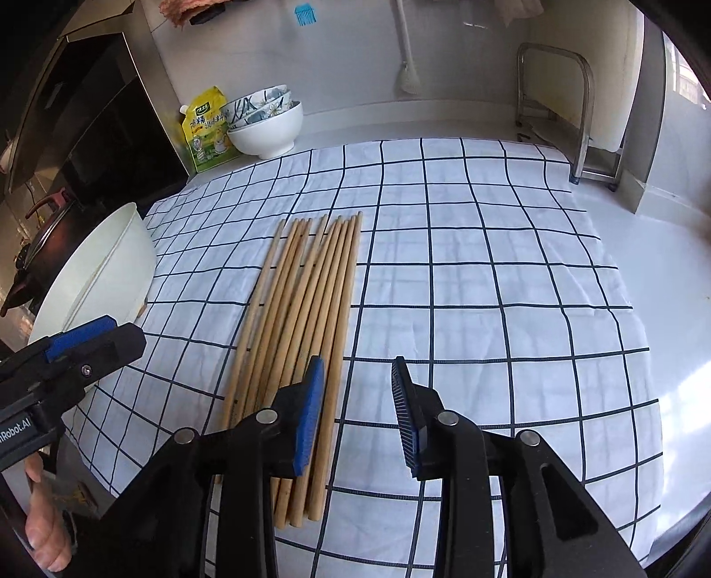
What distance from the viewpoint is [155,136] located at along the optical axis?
1.215ft

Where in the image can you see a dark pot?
(45, 240)

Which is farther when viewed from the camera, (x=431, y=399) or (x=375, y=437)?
(x=375, y=437)

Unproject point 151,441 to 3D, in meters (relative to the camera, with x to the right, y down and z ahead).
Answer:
(-0.159, 0.106, 0.146)

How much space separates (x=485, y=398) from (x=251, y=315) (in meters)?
0.169

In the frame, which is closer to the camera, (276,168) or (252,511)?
(252,511)

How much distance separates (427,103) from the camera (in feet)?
1.211

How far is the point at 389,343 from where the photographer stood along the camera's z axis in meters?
0.166

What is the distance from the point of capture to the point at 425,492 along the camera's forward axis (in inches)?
4.32

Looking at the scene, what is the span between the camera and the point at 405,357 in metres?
0.158

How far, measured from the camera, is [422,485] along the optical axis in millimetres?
112

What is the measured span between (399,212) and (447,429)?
20.6cm

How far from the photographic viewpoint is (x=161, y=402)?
0.166 metres

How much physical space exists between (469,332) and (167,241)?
0.394m

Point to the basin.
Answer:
(98, 276)

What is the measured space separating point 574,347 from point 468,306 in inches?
3.15

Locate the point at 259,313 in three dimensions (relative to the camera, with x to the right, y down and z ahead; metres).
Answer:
(-0.075, 0.008, 0.200)

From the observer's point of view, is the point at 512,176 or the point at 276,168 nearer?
the point at 512,176

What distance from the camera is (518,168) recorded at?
0.770 feet
